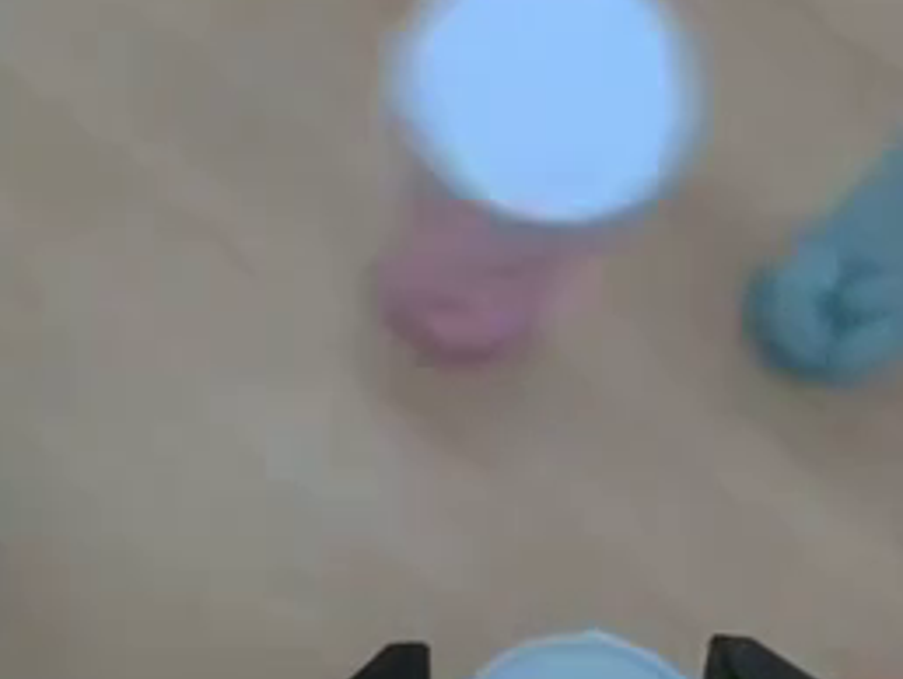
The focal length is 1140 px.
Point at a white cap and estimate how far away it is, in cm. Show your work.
Pixel: (540, 75)
Edges: (408, 30), (688, 142)
Apparent size = sqrt((688 - 408)^2 + (142 - 30)^2) = 302 px
Physical size: about 2.8 cm
Depth = focal length * physical size / apparent size = 1140 * 2.8 / 302 = 10.6 cm
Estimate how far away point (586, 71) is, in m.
0.104
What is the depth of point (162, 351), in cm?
15.8
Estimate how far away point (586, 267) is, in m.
0.167
